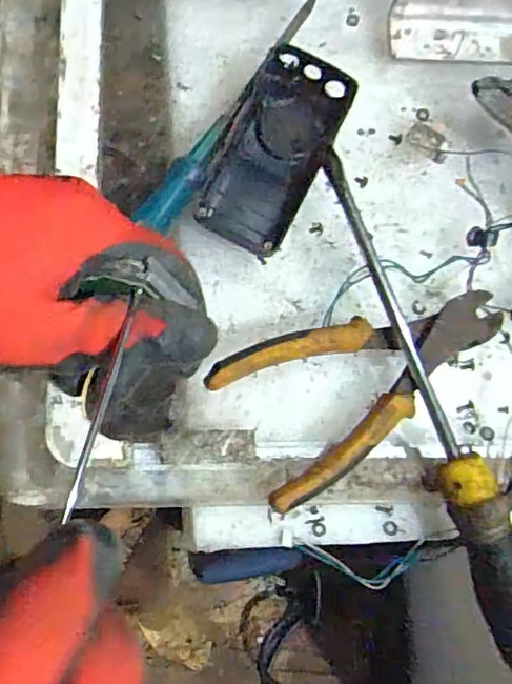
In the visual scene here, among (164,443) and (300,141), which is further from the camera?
(300,141)

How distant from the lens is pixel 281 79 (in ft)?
1.276

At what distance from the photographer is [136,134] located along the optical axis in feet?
1.242

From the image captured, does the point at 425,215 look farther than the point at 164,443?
Yes

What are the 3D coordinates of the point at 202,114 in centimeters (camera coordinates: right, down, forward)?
(-3.4, -14.0, 38.8)

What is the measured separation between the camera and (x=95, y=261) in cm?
21.8

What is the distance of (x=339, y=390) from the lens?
35.3 cm

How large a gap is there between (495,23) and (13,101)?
315 mm

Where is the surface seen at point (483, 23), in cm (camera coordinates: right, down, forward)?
(14.7, -20.6, 42.8)

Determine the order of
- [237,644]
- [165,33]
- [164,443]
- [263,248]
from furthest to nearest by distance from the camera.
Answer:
[237,644] → [165,33] → [263,248] → [164,443]

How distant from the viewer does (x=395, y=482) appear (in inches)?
13.37

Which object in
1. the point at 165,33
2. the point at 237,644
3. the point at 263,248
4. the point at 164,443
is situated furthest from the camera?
the point at 237,644

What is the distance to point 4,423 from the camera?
326mm

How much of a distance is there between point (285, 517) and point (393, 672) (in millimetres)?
330

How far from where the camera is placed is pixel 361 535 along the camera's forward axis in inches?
13.70

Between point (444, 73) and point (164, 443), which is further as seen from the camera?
point (444, 73)

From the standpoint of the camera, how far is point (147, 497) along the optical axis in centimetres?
33.0

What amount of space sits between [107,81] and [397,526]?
0.321 metres

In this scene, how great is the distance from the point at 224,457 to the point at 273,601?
32.6cm

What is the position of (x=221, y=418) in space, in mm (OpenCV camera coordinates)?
(-20, 43, 340)

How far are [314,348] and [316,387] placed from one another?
0.029m

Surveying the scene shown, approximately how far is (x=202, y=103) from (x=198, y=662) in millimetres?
484

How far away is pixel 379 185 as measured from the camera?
0.391 metres
